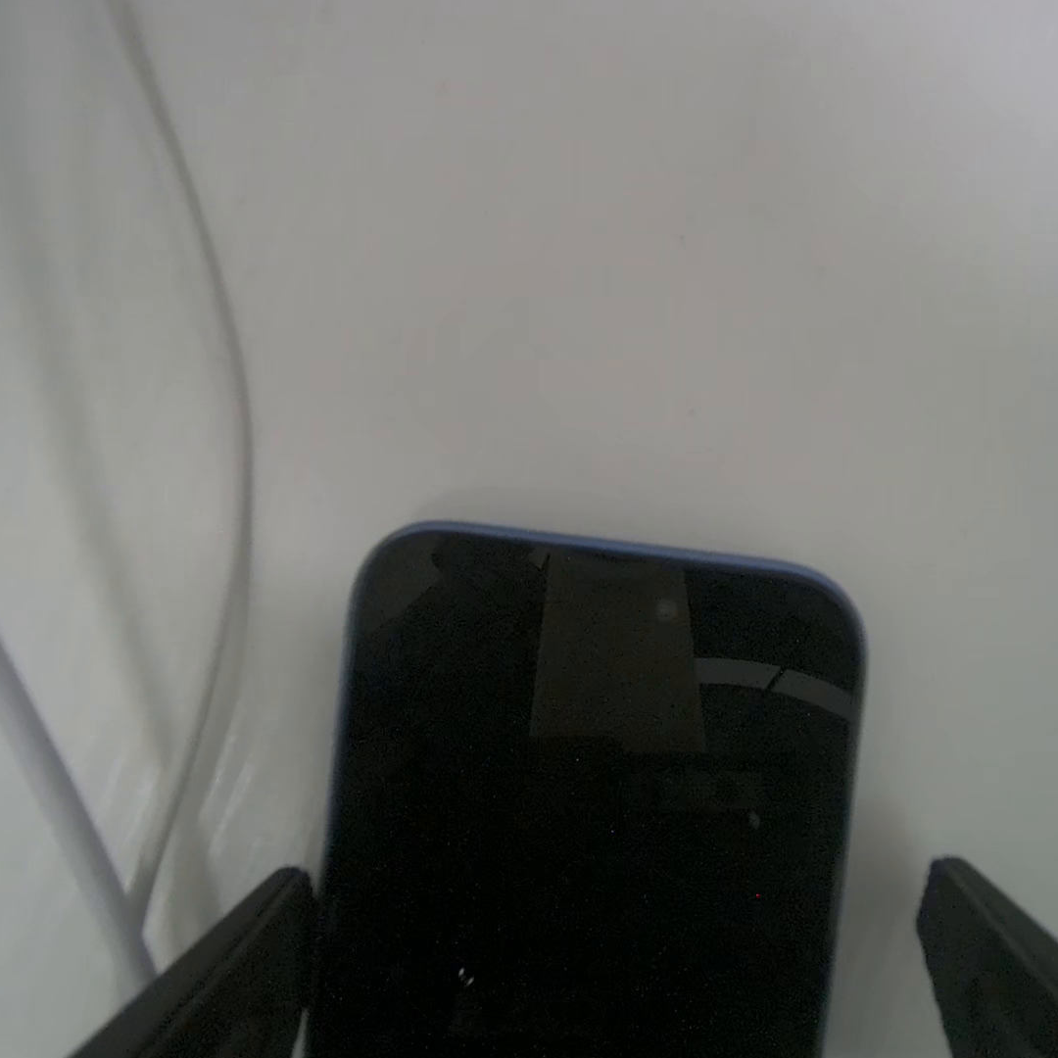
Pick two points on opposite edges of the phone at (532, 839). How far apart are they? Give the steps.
Real size ≈ 7.2 cm
Opposite edges: (331, 817), (840, 874)
Size in the image = √((840 − 331)² + (874 − 817)²) = 512 px
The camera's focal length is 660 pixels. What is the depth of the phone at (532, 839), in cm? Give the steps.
Depth = focal length × real size / size in the image = 660 × 7.2 / 512 = 9.3 cm
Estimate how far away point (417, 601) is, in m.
0.093
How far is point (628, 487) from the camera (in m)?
0.102
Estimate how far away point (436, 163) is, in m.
0.103
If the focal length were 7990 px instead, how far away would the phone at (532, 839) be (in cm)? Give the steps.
Depth = focal length × real size / size in the image = 7990 × 7.2 / 512 = 112.4 cm
